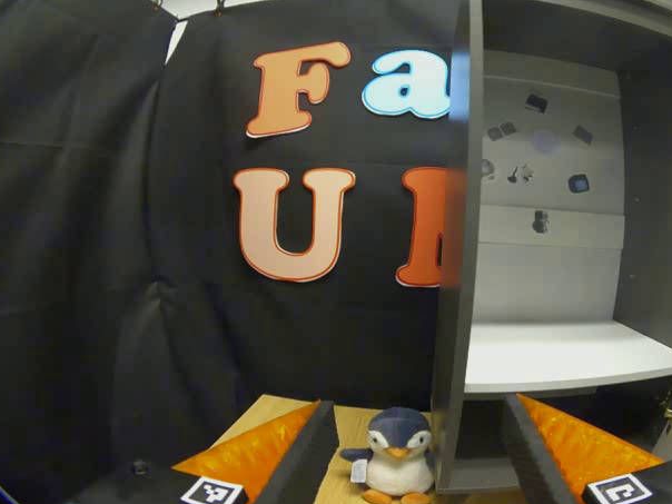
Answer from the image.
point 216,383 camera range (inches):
36.9
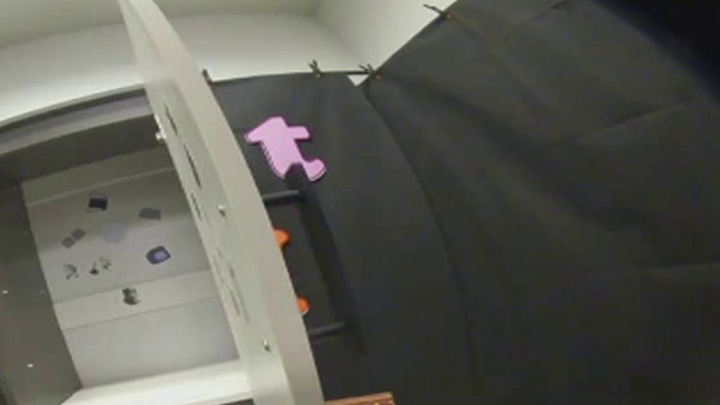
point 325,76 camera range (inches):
60.4
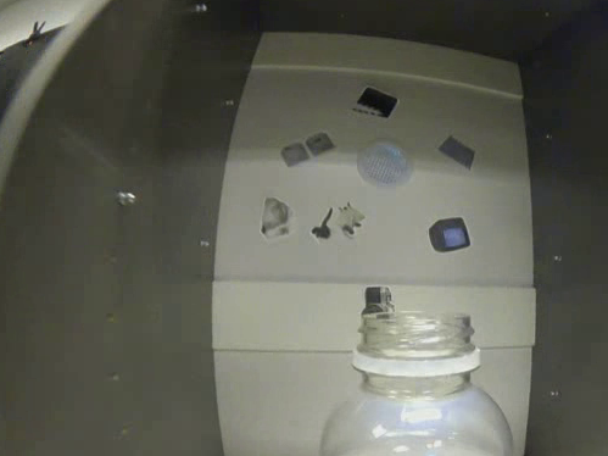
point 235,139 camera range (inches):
16.7
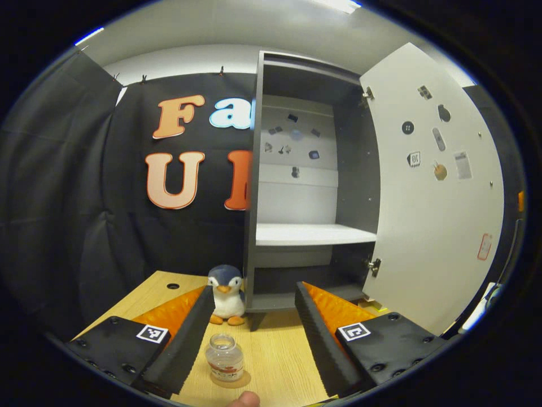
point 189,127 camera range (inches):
29.8
